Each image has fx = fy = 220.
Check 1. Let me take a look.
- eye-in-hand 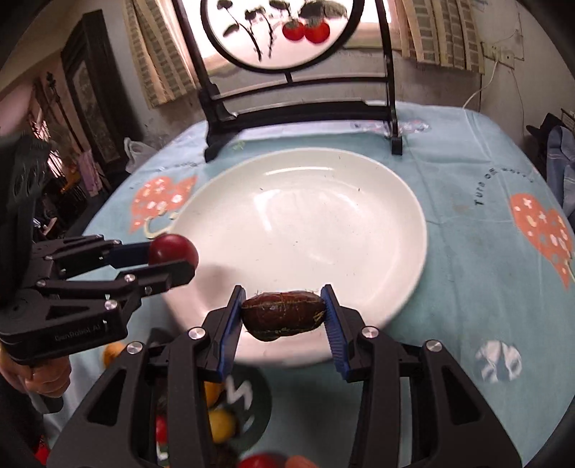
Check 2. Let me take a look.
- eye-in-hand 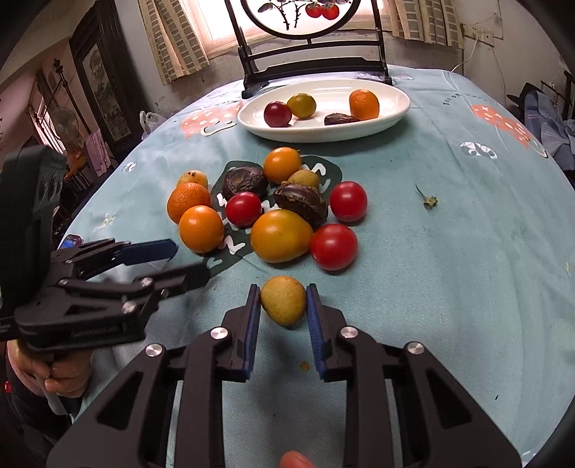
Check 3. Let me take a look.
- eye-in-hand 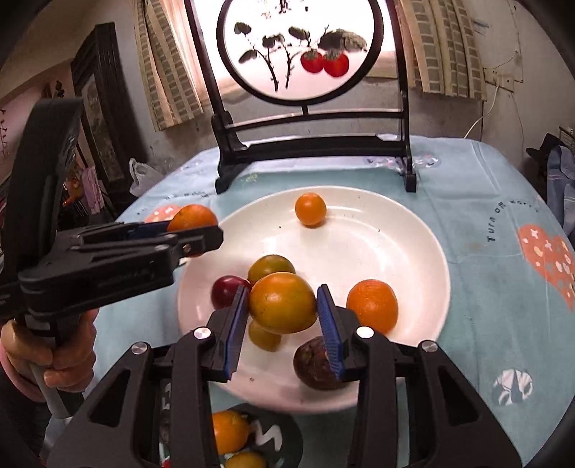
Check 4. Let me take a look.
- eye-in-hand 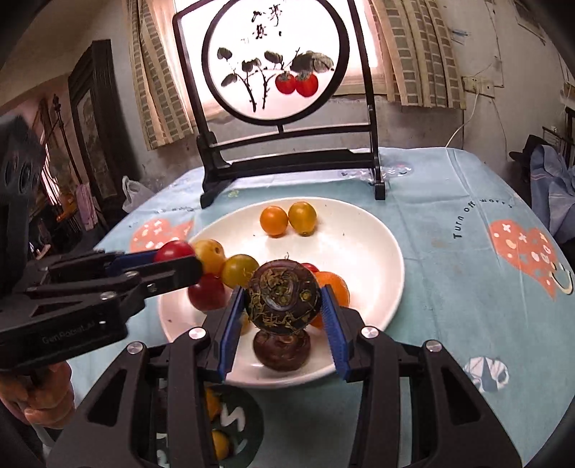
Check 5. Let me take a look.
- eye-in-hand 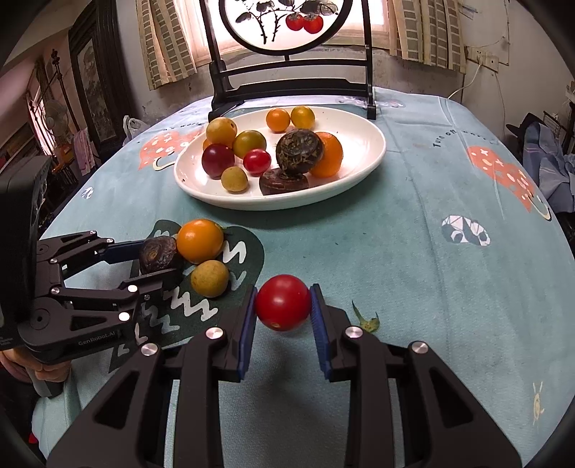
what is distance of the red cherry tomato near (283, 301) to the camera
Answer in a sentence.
From the viewpoint of this photo, the red cherry tomato near (283, 301) is 105 millimetres away.
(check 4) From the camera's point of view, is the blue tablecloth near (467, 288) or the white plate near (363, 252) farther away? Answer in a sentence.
Of the white plate near (363, 252) and the blue tablecloth near (467, 288), the more remote from the camera is the white plate.
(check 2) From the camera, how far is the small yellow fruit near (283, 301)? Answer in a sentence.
The small yellow fruit near (283, 301) has a depth from the camera of 112 millimetres.
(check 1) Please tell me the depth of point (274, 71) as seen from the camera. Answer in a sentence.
The picture puts point (274, 71) at a depth of 304 millimetres.
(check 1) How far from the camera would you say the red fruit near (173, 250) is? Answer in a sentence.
The camera is separated from the red fruit near (173, 250) by 143 millimetres.
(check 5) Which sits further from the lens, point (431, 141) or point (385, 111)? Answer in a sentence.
Between point (385, 111) and point (431, 141), the object deeper in the scene is point (385, 111).
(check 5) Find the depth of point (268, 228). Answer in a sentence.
The depth of point (268, 228) is 191 millimetres.
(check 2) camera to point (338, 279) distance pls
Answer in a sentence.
Looking through the camera, point (338, 279) is about 138 millimetres away.
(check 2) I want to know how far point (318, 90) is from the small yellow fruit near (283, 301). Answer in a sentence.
The Euclidean distance from point (318, 90) to the small yellow fruit near (283, 301) measures 392 millimetres.
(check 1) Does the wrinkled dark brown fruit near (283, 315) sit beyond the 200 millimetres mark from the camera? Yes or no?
No
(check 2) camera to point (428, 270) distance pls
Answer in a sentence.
The distance between the camera and point (428, 270) comes out to 121 millimetres.
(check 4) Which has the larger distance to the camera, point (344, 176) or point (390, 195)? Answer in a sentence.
Comparing point (344, 176) with point (390, 195), the object at greater depth is point (344, 176).
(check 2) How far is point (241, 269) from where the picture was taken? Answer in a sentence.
The distance between the lens and point (241, 269) is 161 millimetres.
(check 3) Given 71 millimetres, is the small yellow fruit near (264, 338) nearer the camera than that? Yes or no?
No
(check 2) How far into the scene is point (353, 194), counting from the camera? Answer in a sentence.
Point (353, 194) has a depth from the camera of 150 millimetres.
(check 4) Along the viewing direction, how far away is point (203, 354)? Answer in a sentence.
The distance from the camera to point (203, 354) is 68 millimetres.
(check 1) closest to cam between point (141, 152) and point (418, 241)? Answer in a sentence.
Point (141, 152) and point (418, 241) differ in depth, and the closer of them is point (418, 241).
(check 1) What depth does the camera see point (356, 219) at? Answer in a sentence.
The distance between the camera and point (356, 219) comes out to 210 millimetres.
